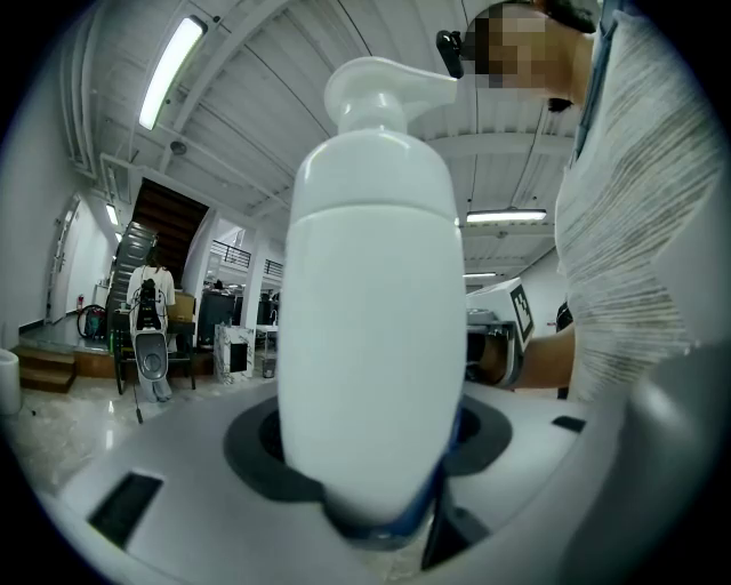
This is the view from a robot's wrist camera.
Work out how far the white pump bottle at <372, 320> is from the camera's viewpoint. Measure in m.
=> 0.05 meters from the camera.
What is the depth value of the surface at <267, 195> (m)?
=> Close to 2.40 meters.
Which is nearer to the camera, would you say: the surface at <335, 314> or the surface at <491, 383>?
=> The closer one is the surface at <335, 314>.
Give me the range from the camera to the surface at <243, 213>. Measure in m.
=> Estimated at 2.55 meters.
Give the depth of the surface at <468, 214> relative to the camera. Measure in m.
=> Depth: 2.06 meters.
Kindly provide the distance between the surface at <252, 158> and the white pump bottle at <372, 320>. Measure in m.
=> Somewhere around 2.68 meters.
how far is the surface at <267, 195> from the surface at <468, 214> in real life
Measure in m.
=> I'd say 3.10 meters.
